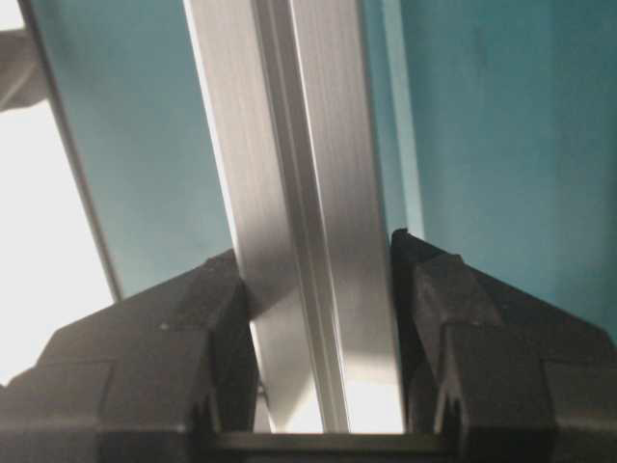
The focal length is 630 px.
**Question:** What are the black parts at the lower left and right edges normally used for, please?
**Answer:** Gripping and holding objects

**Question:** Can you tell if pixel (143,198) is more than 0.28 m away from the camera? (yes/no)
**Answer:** Yes.

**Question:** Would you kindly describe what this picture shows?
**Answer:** Two long silver strips run side by side between black gripper fingers, with blue-green panels behind them.

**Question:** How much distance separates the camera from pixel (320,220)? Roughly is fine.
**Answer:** Approx. 0.12 m.

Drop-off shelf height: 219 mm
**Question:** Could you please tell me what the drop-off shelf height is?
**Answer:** The drop-off shelf height is 219 mm.

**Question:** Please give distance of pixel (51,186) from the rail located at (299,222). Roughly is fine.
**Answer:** Approx. 0.47 m.

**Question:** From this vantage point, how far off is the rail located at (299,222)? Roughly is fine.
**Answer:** Approx. 0.12 m.

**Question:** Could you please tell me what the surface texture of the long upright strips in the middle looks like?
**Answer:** Smooth and plain

